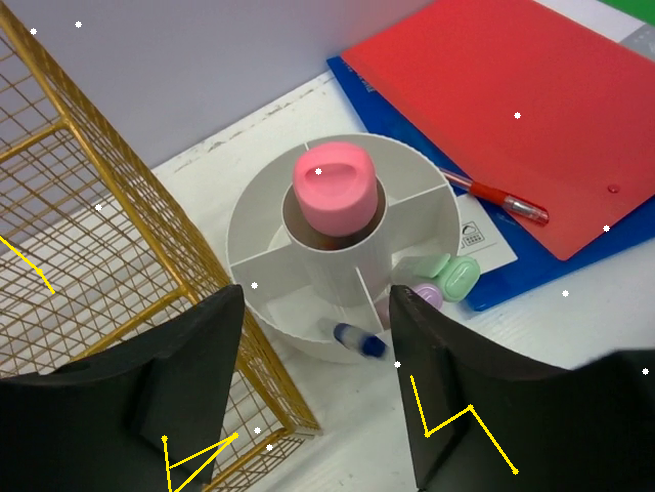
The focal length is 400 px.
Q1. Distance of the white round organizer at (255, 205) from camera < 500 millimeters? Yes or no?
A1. Yes.

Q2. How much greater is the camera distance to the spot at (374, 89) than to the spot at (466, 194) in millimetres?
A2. About 72 millimeters.

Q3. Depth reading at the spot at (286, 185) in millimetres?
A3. About 301 millimeters.

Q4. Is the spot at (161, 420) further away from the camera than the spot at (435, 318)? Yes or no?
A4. No.

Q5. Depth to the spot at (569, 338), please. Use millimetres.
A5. About 287 millimeters.

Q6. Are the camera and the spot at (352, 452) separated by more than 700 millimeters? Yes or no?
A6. No.

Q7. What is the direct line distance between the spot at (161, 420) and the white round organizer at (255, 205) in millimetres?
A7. About 217 millimeters.

